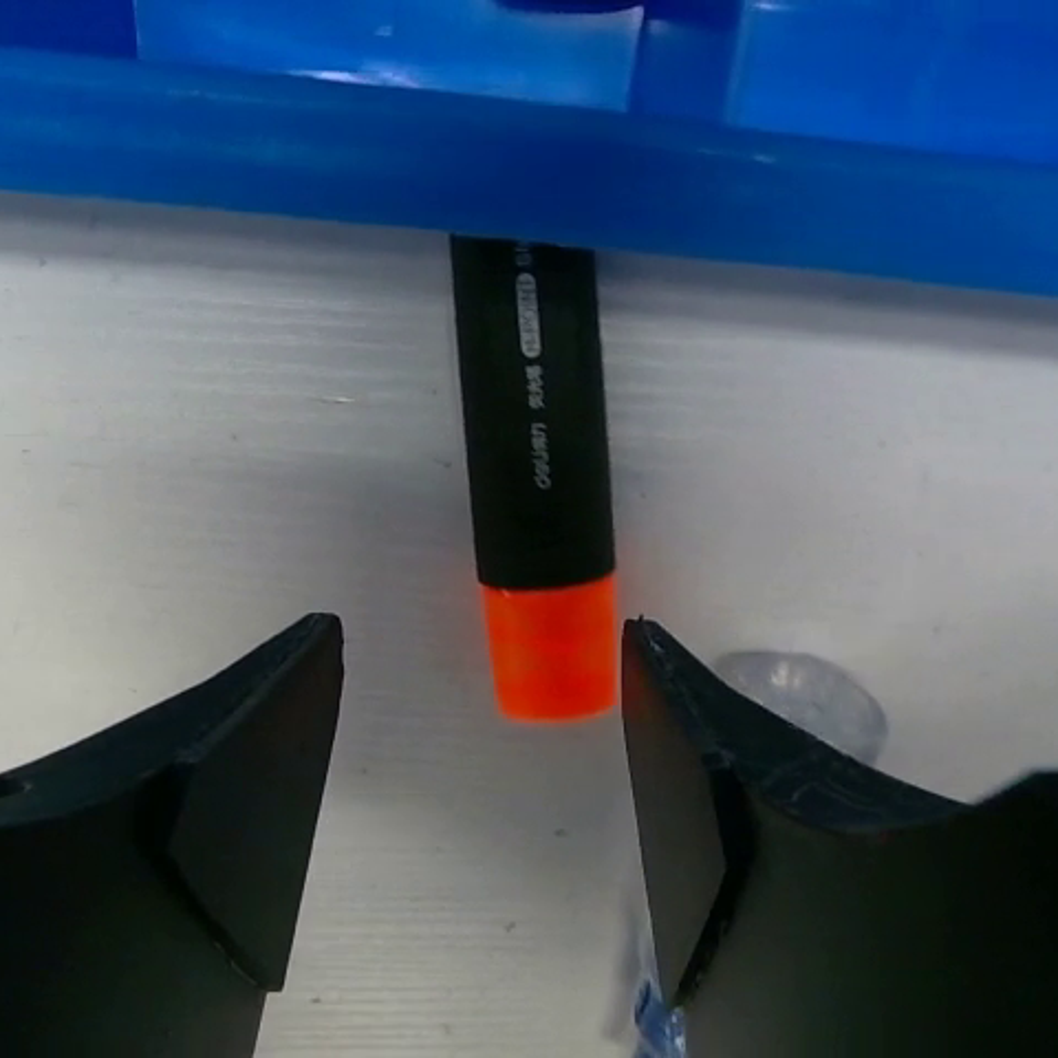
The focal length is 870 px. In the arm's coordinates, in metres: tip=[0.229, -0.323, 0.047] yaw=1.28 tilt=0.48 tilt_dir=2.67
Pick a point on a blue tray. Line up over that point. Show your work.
Blue tray: pixel (1012, 137)
Where the gripper would land: (470, 573)
Gap right in the picture ≈ 0.094 m
Gap up in the picture ≈ 0.078 m
Picture right, in the arm's axes = (cos(yaw), sin(yaw)) = (cos(1.28), sin(1.28)) = (0.287, 0.958)
Picture up, in the arm's axes = (-sin(yaw), cos(yaw)) = (-0.958, 0.287)
Move = gap right * picture right + gap up * picture up = 0.094 * (0.287, 0.958) + 0.078 * (-0.958, 0.287) = (-0.048, 0.112) m
Target = tip + move = (0.229, -0.323) + (-0.048, 0.112) = (0.181, -0.211) m
Distance to move = sqrt((-0.048)^2 + 0.112^2) = 0.122 m
Already lined up (within 0.02 m)? 0.122 >= 0.02, so no
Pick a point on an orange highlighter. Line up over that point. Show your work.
Orange highlighter: pixel (527, 298)
Where the gripper would land: (470, 573)
Gap right in the picture ≈ 0.010 m
Gap up in the picture ≈ 0.053 m
Picture right, in the arm's axes = (cos(yaw), sin(yaw)) = (cos(1.28), sin(1.28)) = (0.287, 0.958)
Picture up, in the arm's axes = (-sin(yaw), cos(yaw)) = (-0.958, 0.287)
Move = gap right * picture right + gap up * picture up = 0.010 * (0.287, 0.958) + 0.053 * (-0.958, 0.287) = (-0.048, 0.025) m
Target = tip + move = (0.229, -0.323) + (-0.048, 0.025) = (0.181, -0.298) m
Distance to move = sqrt((-0.048)^2 + 0.025^2) = 0.054 m
Already lined up (within 0.02 m)? 0.054 >= 0.02, so no
